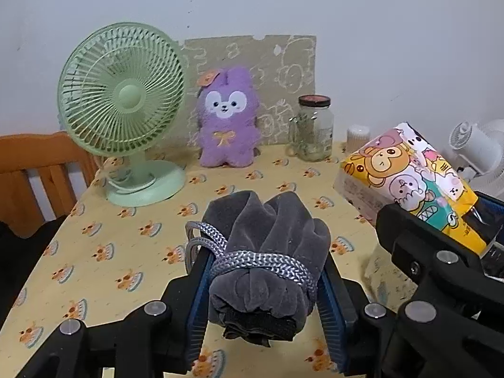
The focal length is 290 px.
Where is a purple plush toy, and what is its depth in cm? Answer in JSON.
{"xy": [229, 103], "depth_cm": 61.0}
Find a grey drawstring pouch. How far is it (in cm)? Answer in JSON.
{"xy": [271, 256], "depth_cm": 9.1}
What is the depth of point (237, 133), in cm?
61.4
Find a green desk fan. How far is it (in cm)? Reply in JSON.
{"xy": [121, 88], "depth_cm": 37.3}
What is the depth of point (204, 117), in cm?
62.3
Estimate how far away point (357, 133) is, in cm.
63.5
